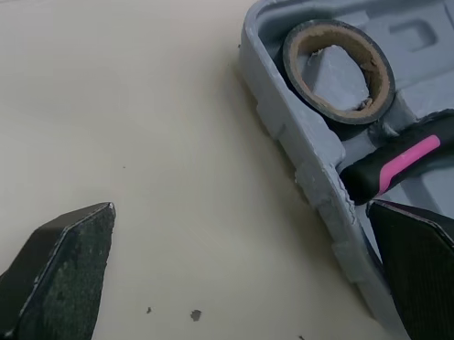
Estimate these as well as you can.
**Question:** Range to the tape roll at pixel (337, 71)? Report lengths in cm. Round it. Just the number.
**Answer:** 12

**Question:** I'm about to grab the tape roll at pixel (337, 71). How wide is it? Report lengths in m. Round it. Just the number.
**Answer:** 0.04

